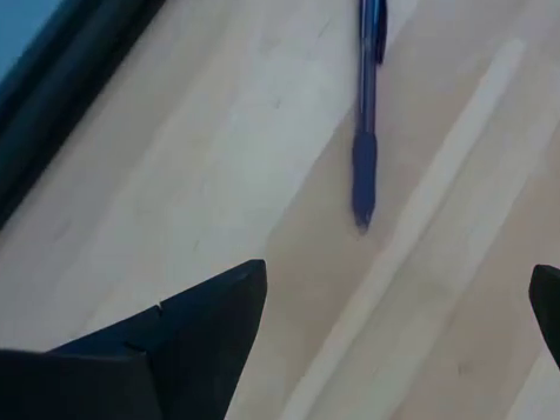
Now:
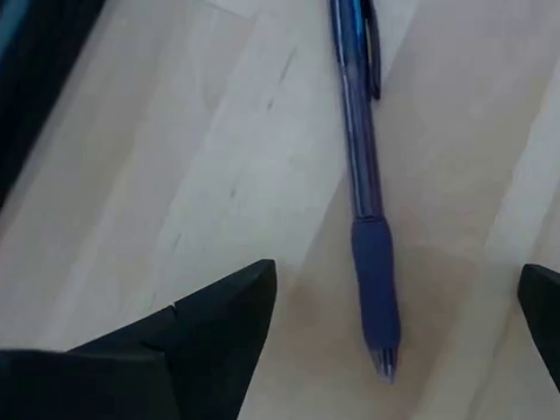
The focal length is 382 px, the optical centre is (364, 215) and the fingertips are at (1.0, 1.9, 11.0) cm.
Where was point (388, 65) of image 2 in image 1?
[390, 44]
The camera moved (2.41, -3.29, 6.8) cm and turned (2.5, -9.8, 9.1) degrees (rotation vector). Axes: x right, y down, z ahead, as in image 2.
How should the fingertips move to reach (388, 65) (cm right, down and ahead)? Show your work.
Same point in image 1: (390, 44)
Lens distortion: small
Without the rotation = (390, 44) rotated by (-2.5, 9.8, -9.1) degrees = (429, 53)
Parallax in x = 429 - 388 = 41 px
Pixels from centre = 429 - 364 = 65 px
Depth = (focal length * move right - pixels from centre * move ahead) / parallax = (382 * 2.41 - 65 * 6.8) / 41 = (920.62 - 442) / 41 = 478.62 / 41 = 11.7 cm
Right of the camera = (x - centre x) * depth / focal length = (388 - 364) * 11.7 / 382 = 0.7 cm
Down from the camera = (y - centre y) * depth / focal length = (65 - 215) * 11.7 / 382 = -4.6 cm
Offset = (right, down, depth) - fingertips = (0.7, -4.6, 11.7) - (1.0, 1.9, 11.0) = (-0.3, -6.5, 0.7) cm
Is that point where the fingertips would close? no
